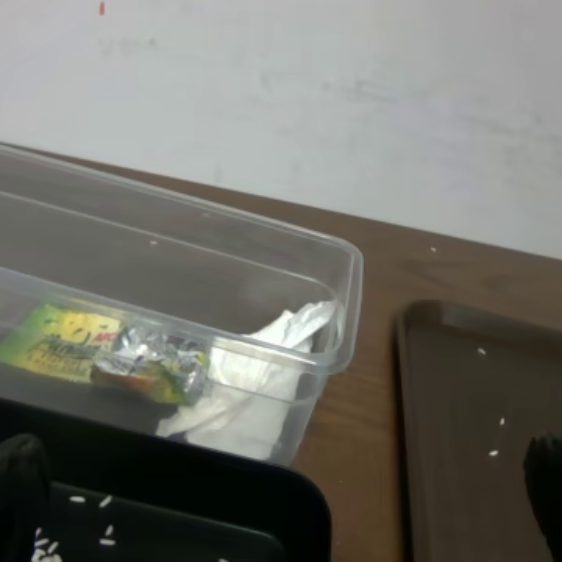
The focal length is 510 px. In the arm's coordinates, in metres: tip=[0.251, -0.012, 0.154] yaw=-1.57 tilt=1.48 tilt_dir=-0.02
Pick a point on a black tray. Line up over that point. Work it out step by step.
Black tray: pixel (209, 506)
Going straight down, the gripper lands: below the image
Offset right in the image ≈ -0.004 m
Offset up in the image ≈ 0.095 m
Image right, in the arm's axes = (cos(yaw), sin(yaw)) = (cos(-1.57), sin(-1.57)) = (0.001, -1.000)
Image up, in the arm's axes = (-sin(yaw), cos(yaw)) = (1.000, 0.001)
Move = offset right * image right + offset up * image up = -0.004 * (0.001, -1.000) + 0.095 * (1.000, 0.001) = (0.095, 0.004) m
Target = tip + move = (0.251, -0.012) + (0.095, 0.004) = (0.346, -0.008) m
Distance to move = sqrt(0.095^2 + 0.004^2) = 0.095 m
Lined up before moving (within 0.02 m)? 0.095 >= 0.02, so no
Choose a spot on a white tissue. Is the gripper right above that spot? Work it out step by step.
White tissue: pixel (233, 422)
Going straight down, the gripper lands: below the image
Offset right in the image ≈ 0.000 m
Offset up in the image ≈ 0.129 m
Image right, in the arm's axes = (cos(yaw), sin(yaw)) = (cos(-1.57), sin(-1.57)) = (0.001, -1.000)
Image up, in the arm's axes = (-sin(yaw), cos(yaw)) = (1.000, 0.001)
Move = offset right * image right + offset up * image up = 0.000 * (0.001, -1.000) + 0.129 * (1.000, 0.001) = (0.129, 0.000) m
Target = tip + move = (0.251, -0.012) + (0.129, 0.000) = (0.380, -0.012) m
Distance to move = sqrt(0.129^2 + 0.000^2) = 0.129 m
Lined up (within 0.02 m)? 0.129 >= 0.02, so no
